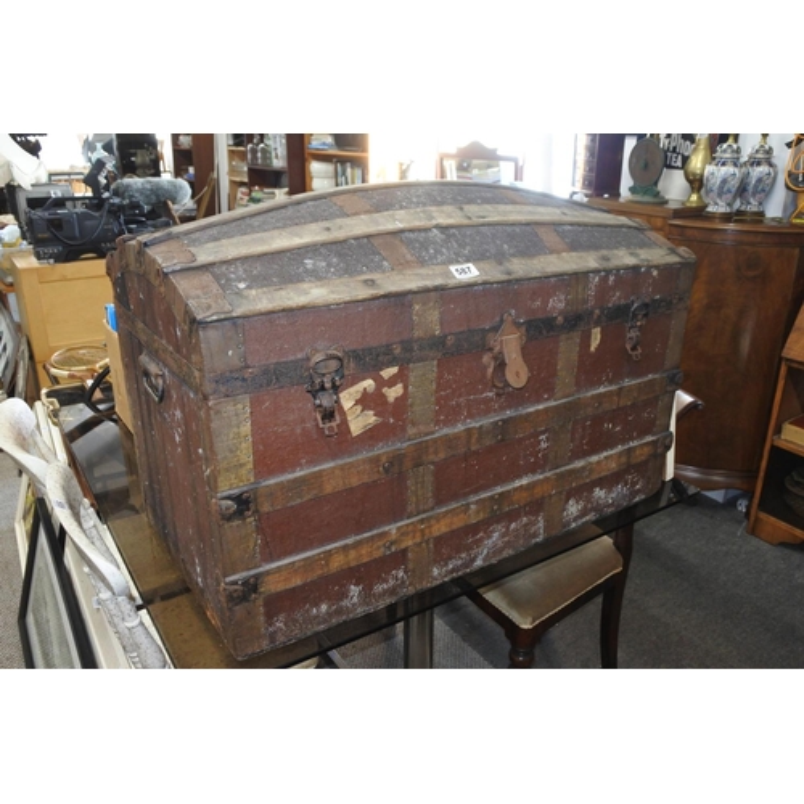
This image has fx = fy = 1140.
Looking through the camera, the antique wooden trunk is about 171 centimetres away.
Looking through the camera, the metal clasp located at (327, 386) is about 163 centimetres away.
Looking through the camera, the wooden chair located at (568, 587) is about 228 centimetres away.
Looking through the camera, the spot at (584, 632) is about 280 centimetres away.
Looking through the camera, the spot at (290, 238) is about 167 centimetres away.
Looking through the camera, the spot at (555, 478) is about 196 centimetres away.
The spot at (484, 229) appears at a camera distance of 183 centimetres.
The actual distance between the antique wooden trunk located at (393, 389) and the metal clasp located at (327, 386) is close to 12 centimetres.
